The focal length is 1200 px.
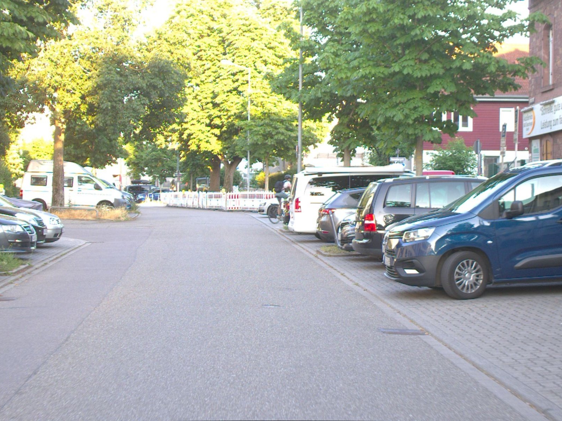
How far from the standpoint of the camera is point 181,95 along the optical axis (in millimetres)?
51105

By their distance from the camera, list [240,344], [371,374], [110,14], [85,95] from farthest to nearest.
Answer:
[110,14]
[85,95]
[240,344]
[371,374]

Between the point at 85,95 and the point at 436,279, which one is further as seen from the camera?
the point at 85,95

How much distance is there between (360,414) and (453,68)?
59.8ft

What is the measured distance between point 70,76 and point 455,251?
1460 inches

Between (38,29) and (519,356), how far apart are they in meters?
13.8

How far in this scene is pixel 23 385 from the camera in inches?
376

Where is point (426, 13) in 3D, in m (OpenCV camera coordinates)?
(3.02, -4.06, 24.97)

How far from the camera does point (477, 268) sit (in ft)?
52.0

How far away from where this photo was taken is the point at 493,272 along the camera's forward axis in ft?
52.1

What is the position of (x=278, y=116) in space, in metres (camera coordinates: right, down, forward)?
(-0.18, -5.44, 69.84)

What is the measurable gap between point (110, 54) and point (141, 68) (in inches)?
57.0

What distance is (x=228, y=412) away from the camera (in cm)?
829

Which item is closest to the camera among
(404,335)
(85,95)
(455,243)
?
(404,335)

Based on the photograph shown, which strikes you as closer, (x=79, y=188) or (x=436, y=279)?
(x=436, y=279)

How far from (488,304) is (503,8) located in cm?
1177

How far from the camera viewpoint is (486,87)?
85.2ft

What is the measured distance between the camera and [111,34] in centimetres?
5289

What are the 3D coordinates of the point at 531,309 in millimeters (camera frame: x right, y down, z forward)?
(3099, 1215, 14887)

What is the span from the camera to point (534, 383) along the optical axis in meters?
9.76

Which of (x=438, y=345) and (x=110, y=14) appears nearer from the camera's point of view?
(x=438, y=345)

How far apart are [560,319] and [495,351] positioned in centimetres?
248

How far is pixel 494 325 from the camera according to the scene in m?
13.6
